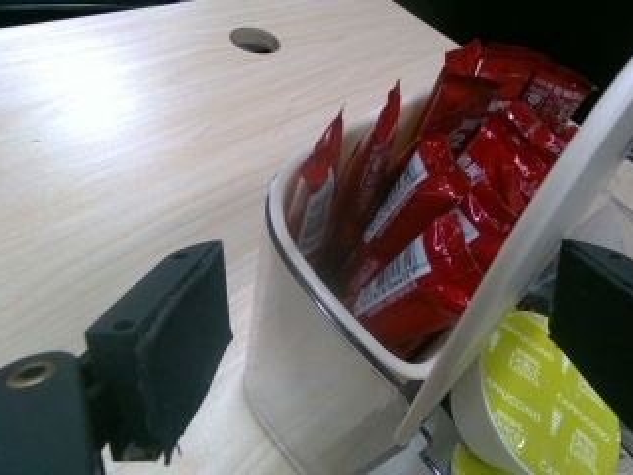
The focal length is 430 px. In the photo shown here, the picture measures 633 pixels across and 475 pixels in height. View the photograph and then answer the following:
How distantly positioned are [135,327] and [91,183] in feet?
0.813

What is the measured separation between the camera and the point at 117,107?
324 millimetres

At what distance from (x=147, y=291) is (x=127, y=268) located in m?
0.191

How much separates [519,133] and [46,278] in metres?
0.240

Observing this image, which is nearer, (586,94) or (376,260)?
(376,260)

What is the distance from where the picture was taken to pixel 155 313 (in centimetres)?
7.0

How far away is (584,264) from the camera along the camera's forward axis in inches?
2.92

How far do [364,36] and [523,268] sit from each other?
48.4cm

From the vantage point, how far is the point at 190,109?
0.341m

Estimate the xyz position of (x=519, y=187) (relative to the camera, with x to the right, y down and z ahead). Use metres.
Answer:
(0.063, -0.016, 0.128)

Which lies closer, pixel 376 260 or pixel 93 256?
pixel 376 260

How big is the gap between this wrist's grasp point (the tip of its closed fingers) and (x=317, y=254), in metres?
0.034

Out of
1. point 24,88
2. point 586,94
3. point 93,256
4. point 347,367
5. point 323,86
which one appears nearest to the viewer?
point 347,367

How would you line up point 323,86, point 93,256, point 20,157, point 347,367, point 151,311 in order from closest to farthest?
point 151,311, point 347,367, point 93,256, point 20,157, point 323,86

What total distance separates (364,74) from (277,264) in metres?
0.364

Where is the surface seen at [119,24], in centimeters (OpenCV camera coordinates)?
(-17.4, -18.9, 39.0)

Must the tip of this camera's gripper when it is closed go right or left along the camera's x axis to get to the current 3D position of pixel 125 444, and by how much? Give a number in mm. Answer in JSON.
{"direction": "left", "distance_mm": 48}

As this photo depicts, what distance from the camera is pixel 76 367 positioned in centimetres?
6.4

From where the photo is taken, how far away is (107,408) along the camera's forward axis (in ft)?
0.213

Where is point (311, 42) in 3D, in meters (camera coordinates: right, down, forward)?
(-0.004, -0.203, 0.446)

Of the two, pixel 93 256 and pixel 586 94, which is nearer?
pixel 586 94

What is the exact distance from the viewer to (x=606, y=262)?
7.2cm

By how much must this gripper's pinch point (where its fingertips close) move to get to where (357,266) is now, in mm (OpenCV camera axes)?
(-4, 3, 37)

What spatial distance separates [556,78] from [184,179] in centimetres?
22.9

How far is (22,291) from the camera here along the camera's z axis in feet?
0.751

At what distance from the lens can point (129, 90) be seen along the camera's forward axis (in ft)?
1.114

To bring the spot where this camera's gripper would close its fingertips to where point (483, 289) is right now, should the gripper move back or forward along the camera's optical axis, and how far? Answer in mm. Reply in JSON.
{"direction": "back", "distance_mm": 52}
